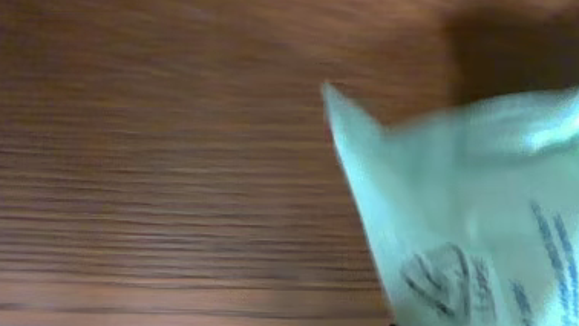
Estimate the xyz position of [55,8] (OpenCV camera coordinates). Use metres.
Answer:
(-0.048, -0.032, 0.112)

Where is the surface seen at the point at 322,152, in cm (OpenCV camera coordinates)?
(0.7, -0.2, 10.7)

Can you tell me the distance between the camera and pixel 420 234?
0.269ft

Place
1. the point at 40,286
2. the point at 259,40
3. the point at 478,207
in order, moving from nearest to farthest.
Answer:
the point at 478,207
the point at 259,40
the point at 40,286

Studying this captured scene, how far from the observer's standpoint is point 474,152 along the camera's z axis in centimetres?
8.7

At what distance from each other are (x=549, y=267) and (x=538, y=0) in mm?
51

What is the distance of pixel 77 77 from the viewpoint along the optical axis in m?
0.12

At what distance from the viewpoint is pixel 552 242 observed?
7.8cm

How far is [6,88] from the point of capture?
4.67 inches

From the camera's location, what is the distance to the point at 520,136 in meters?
0.09

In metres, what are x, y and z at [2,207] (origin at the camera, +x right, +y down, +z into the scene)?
(-0.068, 0.011, 0.126)

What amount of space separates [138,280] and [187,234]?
18 mm

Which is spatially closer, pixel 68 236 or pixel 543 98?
pixel 543 98

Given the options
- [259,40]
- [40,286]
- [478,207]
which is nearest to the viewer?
[478,207]

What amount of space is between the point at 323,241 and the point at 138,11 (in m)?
0.06

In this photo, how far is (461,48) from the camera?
3.81 inches

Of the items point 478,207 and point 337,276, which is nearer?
point 478,207

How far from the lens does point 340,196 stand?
10.9 cm

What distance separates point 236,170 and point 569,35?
7.4 cm

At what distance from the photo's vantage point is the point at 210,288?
120mm
